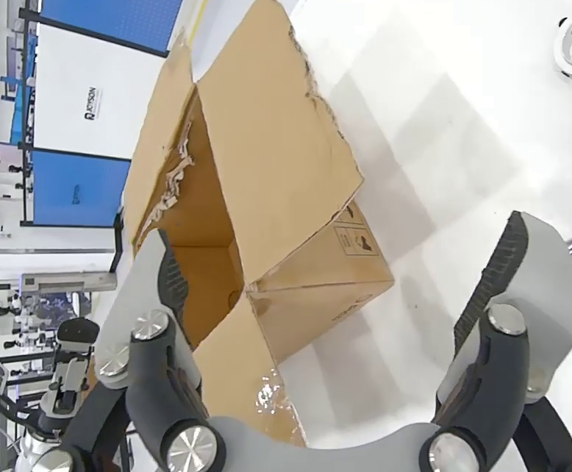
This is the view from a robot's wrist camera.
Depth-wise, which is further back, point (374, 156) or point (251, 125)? point (374, 156)
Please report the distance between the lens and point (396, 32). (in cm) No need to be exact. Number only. 34
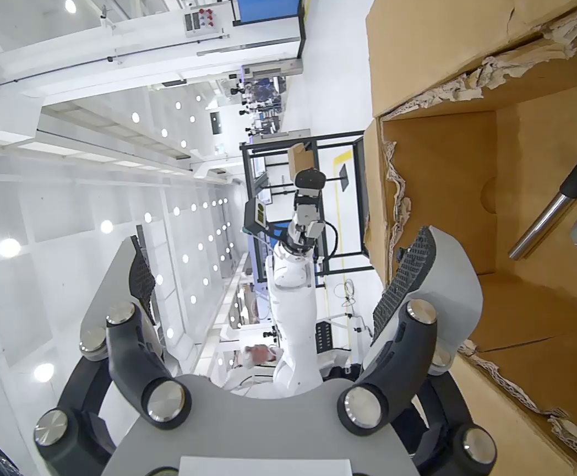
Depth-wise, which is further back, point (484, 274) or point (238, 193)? point (238, 193)
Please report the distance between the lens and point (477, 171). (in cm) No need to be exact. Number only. 36
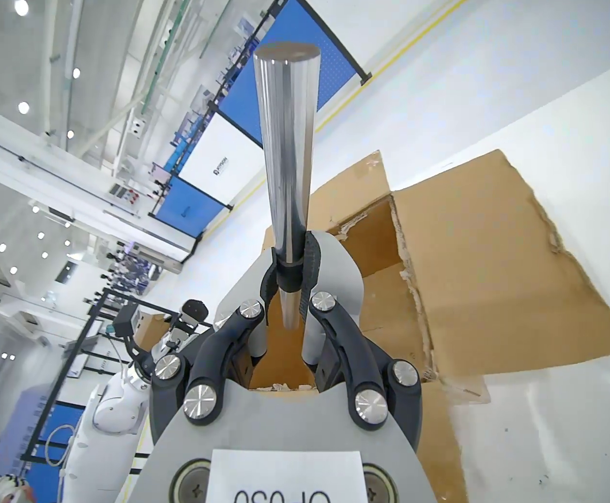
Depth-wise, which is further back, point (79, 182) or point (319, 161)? point (79, 182)
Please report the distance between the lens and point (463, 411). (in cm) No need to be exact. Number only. 28
